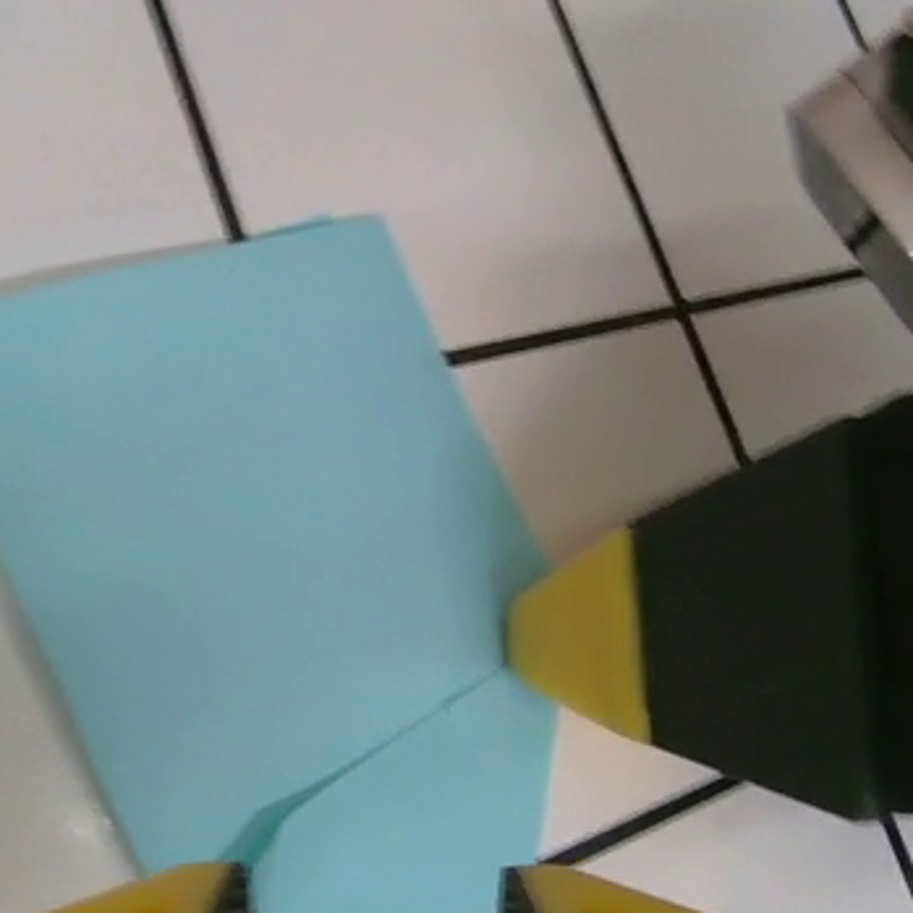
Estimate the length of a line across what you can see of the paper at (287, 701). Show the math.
Actual span ≈ 8.3 cm
Edge pixels: (103, 785), (506, 603)
Span in the image = √((506 − 103)² + (785 − 603)²) = 442 px
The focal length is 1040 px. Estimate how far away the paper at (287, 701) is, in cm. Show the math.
Distance = focal length × actual span ÷ span in the image = 1040 × 8.3 ÷ 442 = 19.5 cm
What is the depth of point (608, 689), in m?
0.168
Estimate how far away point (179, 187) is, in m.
0.202
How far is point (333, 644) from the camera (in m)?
0.189
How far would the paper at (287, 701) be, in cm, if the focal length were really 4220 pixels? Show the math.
Distance = focal length × actual span ÷ span in the image = 4220 × 8.3 ÷ 442 = 79.2 cm
